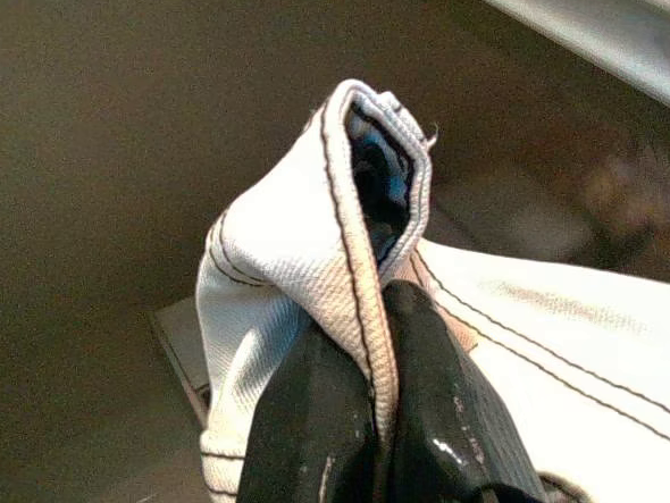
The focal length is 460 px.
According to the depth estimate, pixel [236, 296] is 96 millimeters from the camera.
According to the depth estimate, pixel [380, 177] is 80 millimeters from the camera.
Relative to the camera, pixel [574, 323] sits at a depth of 101 millimeters.
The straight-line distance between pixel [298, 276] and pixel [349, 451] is 24 millimeters.
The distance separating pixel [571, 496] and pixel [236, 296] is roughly 73 millimeters.
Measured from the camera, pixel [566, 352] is 99 millimeters away.
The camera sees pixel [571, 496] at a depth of 83 millimeters.
